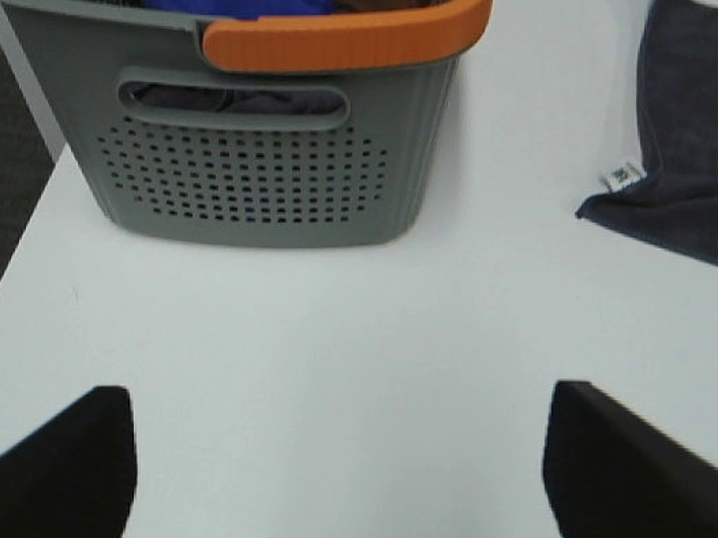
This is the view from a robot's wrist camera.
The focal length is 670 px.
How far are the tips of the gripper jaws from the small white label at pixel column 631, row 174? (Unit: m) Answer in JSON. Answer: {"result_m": 0.444}
